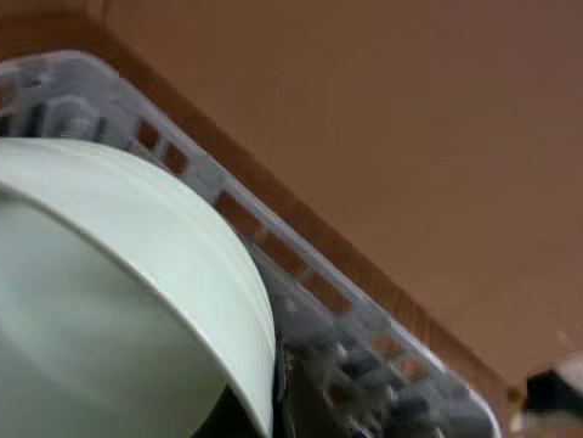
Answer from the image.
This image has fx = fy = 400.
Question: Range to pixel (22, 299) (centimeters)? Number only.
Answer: 13.6

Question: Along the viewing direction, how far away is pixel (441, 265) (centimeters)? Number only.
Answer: 51.2

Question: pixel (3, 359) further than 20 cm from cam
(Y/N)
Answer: N

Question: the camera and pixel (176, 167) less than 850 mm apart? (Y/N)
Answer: Y

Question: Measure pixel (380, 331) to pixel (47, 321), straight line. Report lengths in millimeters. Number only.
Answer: 289

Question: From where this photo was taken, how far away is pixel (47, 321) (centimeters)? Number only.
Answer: 14.0

